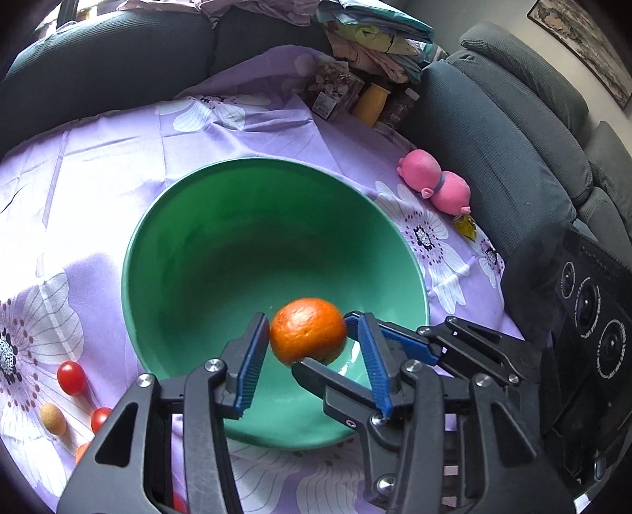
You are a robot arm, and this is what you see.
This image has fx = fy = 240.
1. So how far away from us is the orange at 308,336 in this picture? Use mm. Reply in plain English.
Measured from the camera, the orange at 308,336 is 101 mm away.
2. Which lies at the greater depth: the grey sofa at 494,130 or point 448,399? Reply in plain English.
Of the grey sofa at 494,130 and point 448,399, the more remote from the camera is the grey sofa at 494,130.
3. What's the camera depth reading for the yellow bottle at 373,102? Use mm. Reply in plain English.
Looking through the camera, the yellow bottle at 373,102 is about 528 mm away.
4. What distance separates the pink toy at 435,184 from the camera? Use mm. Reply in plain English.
The camera sees the pink toy at 435,184 at a depth of 435 mm.
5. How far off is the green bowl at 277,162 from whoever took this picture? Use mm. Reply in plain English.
The depth of the green bowl at 277,162 is 191 mm.
